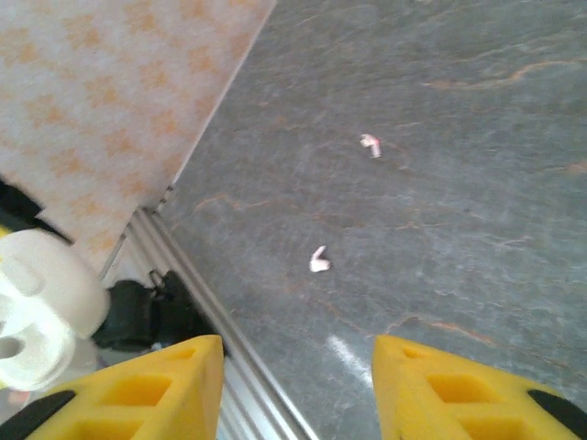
Roughly how much farther back than the spot at [430, 163] is the spot at [95, 51]? No need to be exact.
Answer: about 201 mm
Say the depth of the spot at [124, 231]. No need to be exact.
Answer: about 772 mm
Give me the depth of the spot at [502, 181]. No need to be exact.
Answer: about 337 mm
What's the range from the camera to the spot at [385, 198]? No need to be exact.
Answer: about 407 mm
is the spot at [249, 191] closer than 1400 mm to the camera
Write 1 for yes and 0 for no.
Answer: 1
What is the distance between the camera and the spot at [157, 153]? No need to be exact.
Answer: about 734 mm
I'd like to know the distance between the spot at [430, 163] and the spot at [502, 181]. No need to be exact.
Answer: about 74 mm
